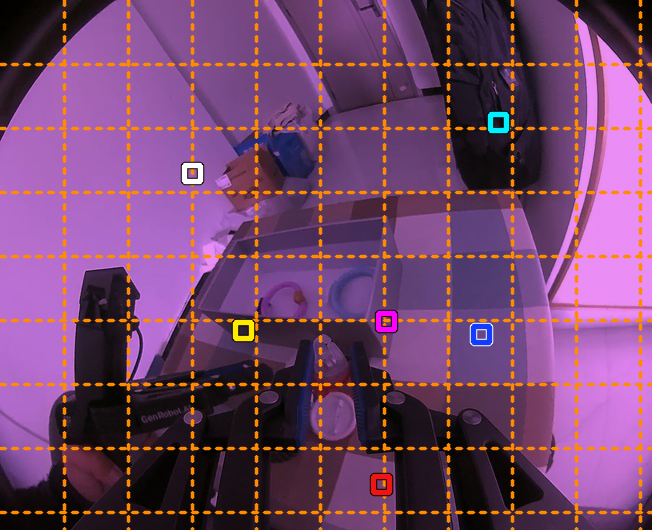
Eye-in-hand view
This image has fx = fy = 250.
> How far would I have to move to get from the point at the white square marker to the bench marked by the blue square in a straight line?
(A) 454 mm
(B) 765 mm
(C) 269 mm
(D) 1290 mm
(D) 1290 mm
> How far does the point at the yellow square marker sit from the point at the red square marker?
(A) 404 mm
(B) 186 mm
(B) 186 mm
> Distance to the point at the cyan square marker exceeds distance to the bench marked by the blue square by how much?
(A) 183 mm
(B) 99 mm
(B) 99 mm
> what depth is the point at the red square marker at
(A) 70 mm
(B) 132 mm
(B) 132 mm
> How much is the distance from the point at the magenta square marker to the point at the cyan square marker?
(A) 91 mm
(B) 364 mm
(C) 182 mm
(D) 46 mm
(B) 364 mm
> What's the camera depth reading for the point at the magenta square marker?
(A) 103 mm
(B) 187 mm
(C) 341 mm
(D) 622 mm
(B) 187 mm
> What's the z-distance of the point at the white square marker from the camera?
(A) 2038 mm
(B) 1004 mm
(B) 1004 mm
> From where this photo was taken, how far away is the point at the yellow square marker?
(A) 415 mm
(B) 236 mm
(B) 236 mm
